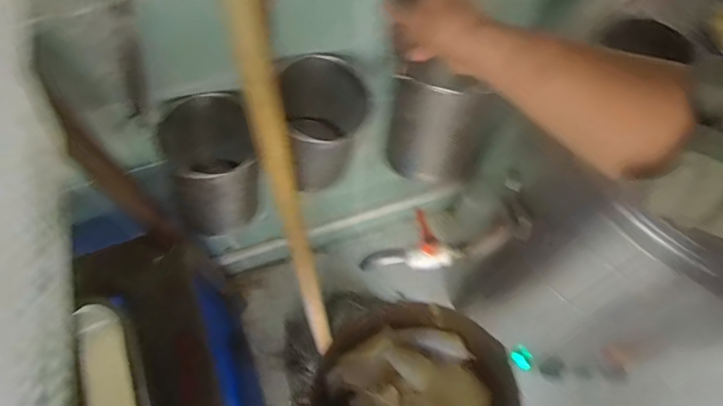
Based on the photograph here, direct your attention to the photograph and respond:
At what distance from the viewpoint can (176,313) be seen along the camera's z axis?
0.67 metres

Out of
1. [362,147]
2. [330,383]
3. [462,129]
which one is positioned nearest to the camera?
[330,383]

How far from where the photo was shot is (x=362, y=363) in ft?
1.70

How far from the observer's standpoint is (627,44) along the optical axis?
659mm

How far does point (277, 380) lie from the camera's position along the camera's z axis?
43.67 inches

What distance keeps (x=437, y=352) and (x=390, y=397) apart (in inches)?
2.75

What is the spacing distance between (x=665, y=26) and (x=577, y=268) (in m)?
0.66

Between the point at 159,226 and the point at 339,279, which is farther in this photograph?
the point at 339,279

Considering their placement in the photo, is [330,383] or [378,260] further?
[378,260]

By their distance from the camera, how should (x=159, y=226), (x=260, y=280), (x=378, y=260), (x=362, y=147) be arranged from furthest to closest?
(x=260, y=280) → (x=362, y=147) → (x=378, y=260) → (x=159, y=226)

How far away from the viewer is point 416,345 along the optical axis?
533 millimetres

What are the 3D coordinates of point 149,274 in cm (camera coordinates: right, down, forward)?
(-29.8, 10.1, 67.7)

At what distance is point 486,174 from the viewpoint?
1.08m

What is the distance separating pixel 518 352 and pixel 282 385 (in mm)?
520

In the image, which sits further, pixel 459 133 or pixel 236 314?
pixel 236 314

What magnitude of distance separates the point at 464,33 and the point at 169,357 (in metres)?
0.52

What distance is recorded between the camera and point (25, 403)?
8.23 inches

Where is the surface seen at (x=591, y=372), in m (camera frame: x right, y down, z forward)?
(0.451, 0.333, 0.986)

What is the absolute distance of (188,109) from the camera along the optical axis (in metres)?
0.63

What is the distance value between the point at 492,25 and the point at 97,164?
41.0 centimetres

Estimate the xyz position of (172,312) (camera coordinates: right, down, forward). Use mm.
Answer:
(-263, 152, 669)

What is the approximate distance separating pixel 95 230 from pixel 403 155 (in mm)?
460

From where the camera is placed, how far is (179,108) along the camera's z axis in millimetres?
620
